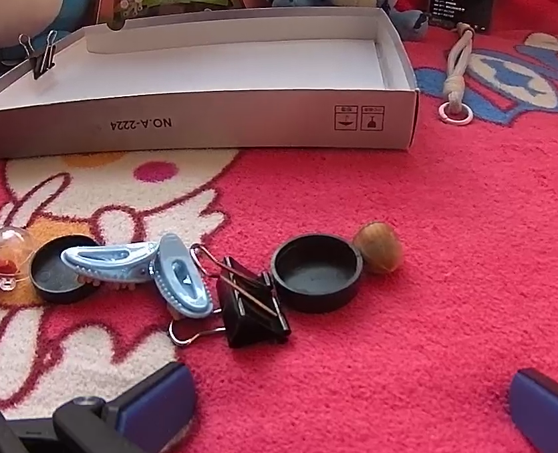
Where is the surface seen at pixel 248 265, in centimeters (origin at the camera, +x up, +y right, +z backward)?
(-1.6, -1.3, -20.2)

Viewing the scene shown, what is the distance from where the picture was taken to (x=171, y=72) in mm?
402

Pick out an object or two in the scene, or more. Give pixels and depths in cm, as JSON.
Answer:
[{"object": "box", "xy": [202, 122], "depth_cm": 27.1}, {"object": "binder clip", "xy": [252, 306], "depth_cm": 16.8}]

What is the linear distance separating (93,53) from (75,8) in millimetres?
67

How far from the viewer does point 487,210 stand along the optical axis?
22.3 centimetres

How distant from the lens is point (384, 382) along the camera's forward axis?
150mm

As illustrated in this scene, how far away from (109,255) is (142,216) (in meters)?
0.046

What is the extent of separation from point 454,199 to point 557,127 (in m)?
0.137

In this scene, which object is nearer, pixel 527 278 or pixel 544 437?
pixel 544 437

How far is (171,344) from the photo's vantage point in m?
0.172

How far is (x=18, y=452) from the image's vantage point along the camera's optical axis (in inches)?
2.67

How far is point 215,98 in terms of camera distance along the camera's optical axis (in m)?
0.262

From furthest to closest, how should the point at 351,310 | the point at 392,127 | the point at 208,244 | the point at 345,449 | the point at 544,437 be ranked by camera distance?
the point at 392,127
the point at 208,244
the point at 351,310
the point at 345,449
the point at 544,437

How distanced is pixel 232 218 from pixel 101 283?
67 mm

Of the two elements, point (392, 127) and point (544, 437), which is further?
point (392, 127)

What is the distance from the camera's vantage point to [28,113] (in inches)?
10.76

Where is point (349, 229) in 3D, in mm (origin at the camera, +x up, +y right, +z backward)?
(-1, 31, -218)

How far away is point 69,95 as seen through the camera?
380mm
